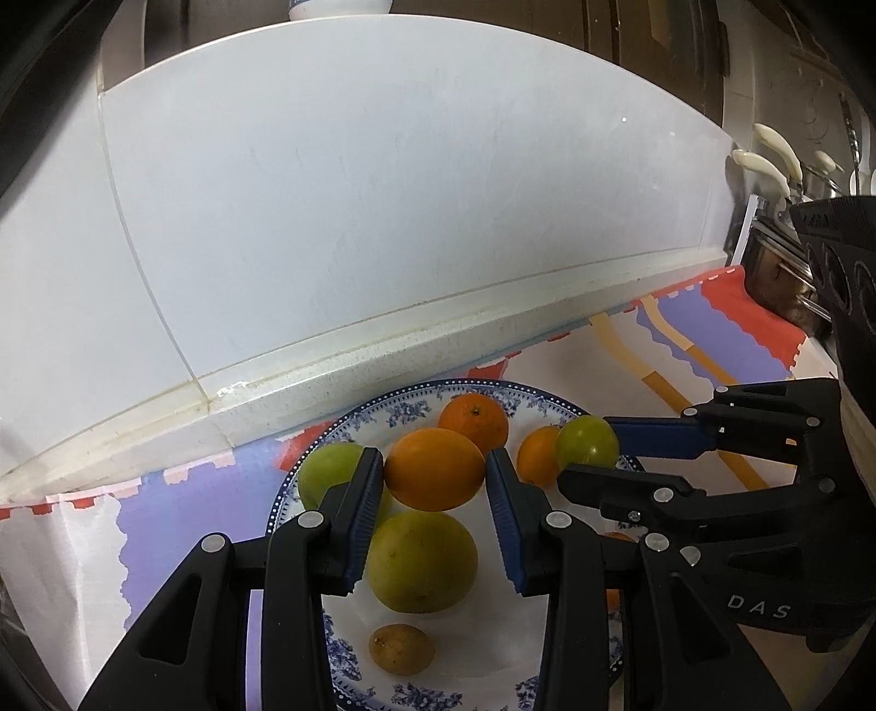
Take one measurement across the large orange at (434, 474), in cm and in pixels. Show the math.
True size ~ 3.1 cm
Edges: (434, 427), (434, 511)
Size in pixels = 511 - 427 = 84 px
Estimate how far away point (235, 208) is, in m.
0.13
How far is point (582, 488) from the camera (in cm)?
11.7
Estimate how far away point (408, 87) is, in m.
0.13
